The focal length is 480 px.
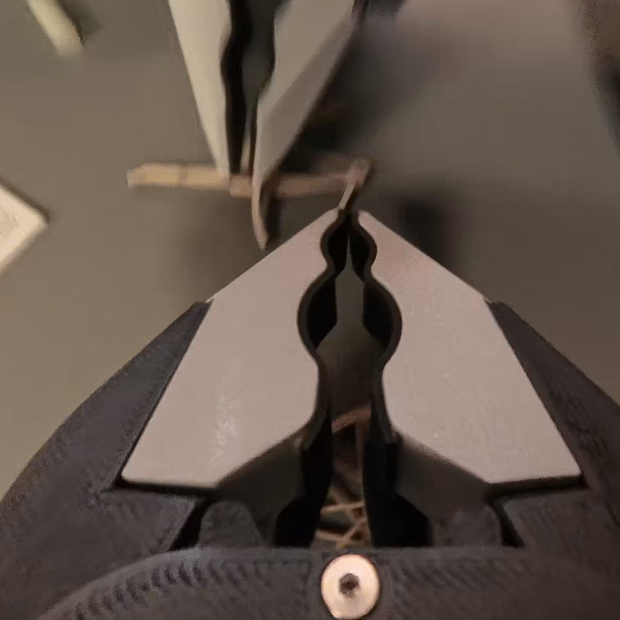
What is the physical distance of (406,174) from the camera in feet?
0.606

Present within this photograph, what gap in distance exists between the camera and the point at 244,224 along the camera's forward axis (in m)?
0.177

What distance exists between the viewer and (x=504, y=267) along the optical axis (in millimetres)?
174

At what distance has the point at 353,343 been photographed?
0.165 m

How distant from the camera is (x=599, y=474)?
6.4 cm

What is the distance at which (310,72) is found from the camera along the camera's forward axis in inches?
5.70

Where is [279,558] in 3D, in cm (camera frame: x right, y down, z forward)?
(-0.3, 2.7, 5.6)

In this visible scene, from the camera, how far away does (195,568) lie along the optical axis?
56 mm

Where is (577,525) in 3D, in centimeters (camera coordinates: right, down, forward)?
(3.4, 2.6, 6.0)

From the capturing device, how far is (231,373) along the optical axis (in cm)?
8.4

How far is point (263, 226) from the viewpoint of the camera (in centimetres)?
17.5
